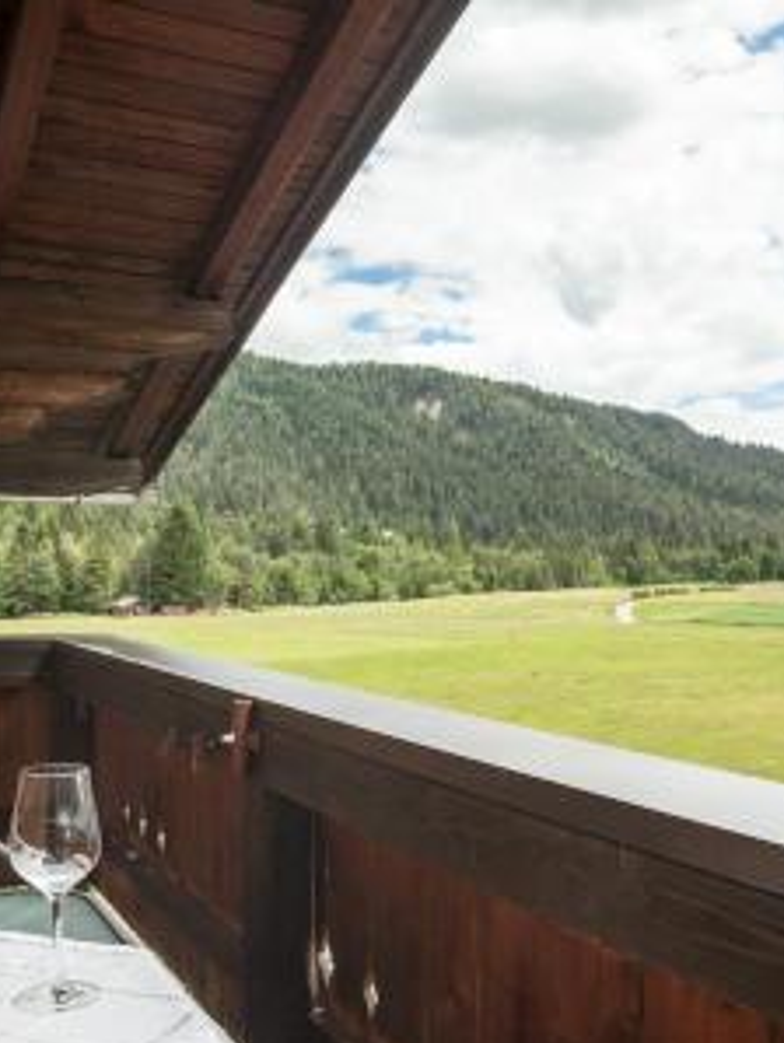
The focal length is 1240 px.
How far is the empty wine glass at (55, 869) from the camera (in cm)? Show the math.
Opposite edges: (53, 762), (53, 1011)
Real span ≈ 28.1 cm
Apparent span = 1011 - 762 = 249 px
Distance = focal length * real span / apparent span = 1240 * 28.1 / 249 = 139.9 cm
